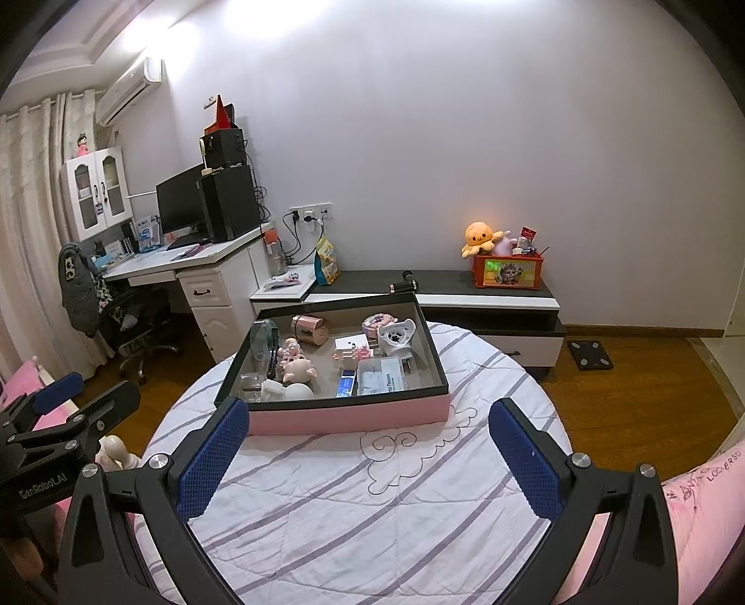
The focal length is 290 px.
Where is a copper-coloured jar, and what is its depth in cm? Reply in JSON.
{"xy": [310, 329], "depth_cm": 45.7}
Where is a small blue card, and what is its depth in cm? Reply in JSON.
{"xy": [346, 387], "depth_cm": 36.4}
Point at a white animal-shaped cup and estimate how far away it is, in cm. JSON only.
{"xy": [396, 338], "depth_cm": 42.7}
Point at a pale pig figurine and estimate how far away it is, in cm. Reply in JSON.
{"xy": [299, 368], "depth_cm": 38.2}
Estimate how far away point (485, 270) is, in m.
1.212
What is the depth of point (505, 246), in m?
1.157
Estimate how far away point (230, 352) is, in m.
1.412
